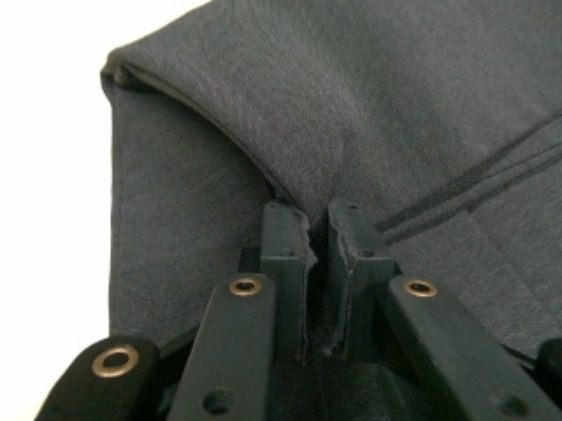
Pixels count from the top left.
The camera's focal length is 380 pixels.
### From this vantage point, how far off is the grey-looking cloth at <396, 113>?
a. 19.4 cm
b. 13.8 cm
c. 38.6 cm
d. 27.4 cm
b. 13.8 cm

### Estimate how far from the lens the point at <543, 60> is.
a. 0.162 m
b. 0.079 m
a. 0.162 m

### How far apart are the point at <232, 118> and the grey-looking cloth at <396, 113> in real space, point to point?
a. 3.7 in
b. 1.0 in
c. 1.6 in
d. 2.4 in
d. 2.4 in

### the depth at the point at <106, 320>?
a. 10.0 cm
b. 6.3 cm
a. 10.0 cm

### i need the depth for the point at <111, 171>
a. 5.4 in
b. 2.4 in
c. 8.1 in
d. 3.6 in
a. 5.4 in

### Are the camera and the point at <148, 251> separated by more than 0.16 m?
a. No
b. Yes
a. No

